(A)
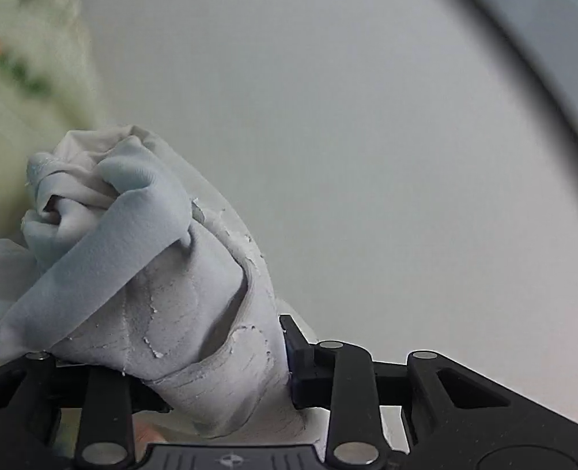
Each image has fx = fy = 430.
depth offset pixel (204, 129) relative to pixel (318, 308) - 10.2 cm
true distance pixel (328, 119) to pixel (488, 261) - 29.4 cm
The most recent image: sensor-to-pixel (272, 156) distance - 59.8 cm
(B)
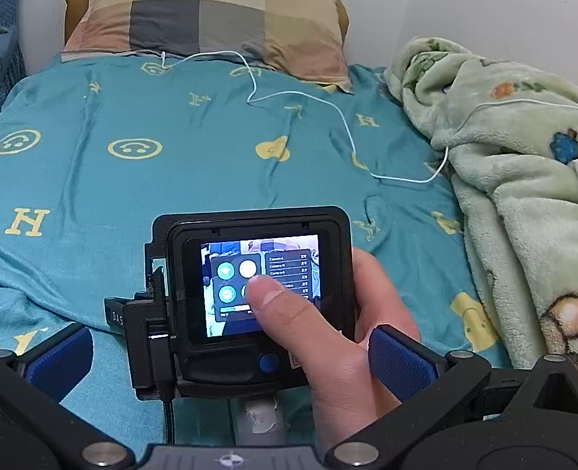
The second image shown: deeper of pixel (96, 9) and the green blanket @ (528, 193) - pixel (96, 9)
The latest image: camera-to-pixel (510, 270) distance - 44.6 cm
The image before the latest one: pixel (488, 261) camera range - 51.4 cm
